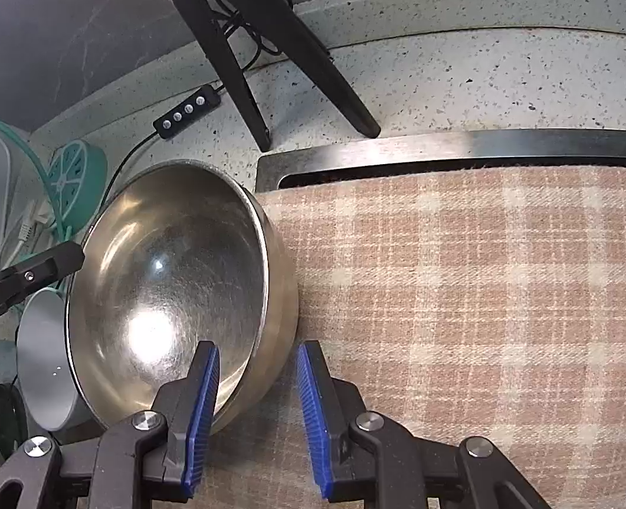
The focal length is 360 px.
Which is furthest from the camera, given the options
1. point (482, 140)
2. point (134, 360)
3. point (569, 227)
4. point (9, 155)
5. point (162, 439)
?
point (9, 155)

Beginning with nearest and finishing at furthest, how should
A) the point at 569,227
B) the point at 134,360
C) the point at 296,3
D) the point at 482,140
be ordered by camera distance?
1. the point at 569,227
2. the point at 134,360
3. the point at 482,140
4. the point at 296,3

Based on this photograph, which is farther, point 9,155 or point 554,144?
point 9,155

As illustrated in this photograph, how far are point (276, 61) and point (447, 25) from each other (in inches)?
6.04

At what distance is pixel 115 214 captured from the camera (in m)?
0.19

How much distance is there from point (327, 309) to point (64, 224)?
0.32 meters

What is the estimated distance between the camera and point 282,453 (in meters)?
0.19

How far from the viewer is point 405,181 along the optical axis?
199mm

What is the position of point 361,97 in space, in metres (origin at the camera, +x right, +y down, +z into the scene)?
(0.040, -0.118, 0.257)

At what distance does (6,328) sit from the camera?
0.36 meters

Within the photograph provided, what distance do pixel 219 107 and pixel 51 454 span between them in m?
0.32

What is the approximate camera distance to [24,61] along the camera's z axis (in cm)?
25.8

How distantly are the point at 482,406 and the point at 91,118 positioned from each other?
48.6 centimetres

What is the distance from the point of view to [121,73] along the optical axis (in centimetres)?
31.3

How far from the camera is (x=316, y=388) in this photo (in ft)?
0.31

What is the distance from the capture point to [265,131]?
0.855 feet

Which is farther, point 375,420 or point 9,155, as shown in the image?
point 9,155

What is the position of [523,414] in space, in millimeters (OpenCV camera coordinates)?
(108, 77, 147)

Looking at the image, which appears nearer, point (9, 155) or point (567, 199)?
point (567, 199)

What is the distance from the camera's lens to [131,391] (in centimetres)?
18.1

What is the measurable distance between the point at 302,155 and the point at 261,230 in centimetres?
13.8

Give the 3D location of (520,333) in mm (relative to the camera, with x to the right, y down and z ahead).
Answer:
(104, 38, 158)

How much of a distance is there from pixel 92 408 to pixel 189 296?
0.278 ft
